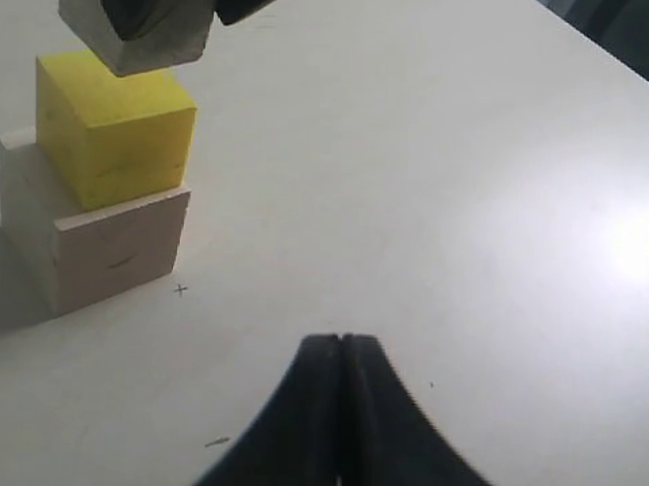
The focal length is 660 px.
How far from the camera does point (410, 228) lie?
0.544 meters

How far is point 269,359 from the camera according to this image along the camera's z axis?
1.395ft

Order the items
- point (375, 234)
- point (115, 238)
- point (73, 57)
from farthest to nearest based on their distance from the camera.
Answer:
1. point (375, 234)
2. point (115, 238)
3. point (73, 57)

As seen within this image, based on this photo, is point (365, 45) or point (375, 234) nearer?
point (375, 234)

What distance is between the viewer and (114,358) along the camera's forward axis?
15.62 inches

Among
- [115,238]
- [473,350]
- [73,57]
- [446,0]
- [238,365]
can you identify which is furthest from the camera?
[446,0]

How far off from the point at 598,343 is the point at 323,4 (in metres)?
0.470

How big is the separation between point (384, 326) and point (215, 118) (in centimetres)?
23.3

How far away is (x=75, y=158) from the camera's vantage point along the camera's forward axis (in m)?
0.342

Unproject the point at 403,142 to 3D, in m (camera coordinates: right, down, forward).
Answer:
(0.074, -0.095, 0.619)

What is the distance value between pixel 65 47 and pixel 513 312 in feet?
1.411

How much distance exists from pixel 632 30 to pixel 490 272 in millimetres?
1727

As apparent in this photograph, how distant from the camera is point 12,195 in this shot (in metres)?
0.387

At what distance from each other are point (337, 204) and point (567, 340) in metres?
0.206

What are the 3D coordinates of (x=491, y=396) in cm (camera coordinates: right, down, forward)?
(11.3, 10.4, 45.7)

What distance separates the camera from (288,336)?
1.446 ft

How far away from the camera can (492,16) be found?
0.857 meters

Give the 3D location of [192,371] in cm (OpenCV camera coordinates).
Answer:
(-7.9, 7.7, 40.5)

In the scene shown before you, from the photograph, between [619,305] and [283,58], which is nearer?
[619,305]

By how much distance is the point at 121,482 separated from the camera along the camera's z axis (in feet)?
1.162

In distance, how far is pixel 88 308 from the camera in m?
0.413

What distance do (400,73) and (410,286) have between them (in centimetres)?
29.1

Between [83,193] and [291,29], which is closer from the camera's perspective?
[83,193]
